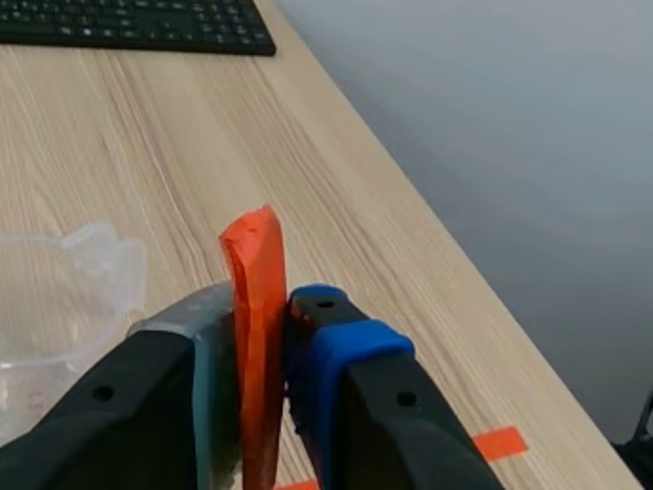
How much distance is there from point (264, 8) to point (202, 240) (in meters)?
0.42

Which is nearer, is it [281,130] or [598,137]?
[281,130]

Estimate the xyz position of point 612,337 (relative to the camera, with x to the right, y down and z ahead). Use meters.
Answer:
(0.398, 0.128, 1.017)

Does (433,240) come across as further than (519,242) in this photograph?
No

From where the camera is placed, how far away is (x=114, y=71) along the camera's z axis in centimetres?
70.7

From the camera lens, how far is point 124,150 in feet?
2.04

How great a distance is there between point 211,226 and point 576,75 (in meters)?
0.49

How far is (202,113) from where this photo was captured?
27.19 inches

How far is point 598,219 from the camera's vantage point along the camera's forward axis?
929mm

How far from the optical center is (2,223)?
525mm

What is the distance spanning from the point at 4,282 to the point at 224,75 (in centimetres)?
40.0

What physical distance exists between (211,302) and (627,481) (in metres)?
0.45

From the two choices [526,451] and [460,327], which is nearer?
[526,451]

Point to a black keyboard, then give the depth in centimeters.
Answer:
(33,14), 72.2 centimeters

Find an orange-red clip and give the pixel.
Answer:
[255, 276]

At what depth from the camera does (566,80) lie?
0.85 meters

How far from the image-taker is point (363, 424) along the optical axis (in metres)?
0.09

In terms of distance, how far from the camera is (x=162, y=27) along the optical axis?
2.520ft

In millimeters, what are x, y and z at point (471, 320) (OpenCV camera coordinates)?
(111, 58, 565)
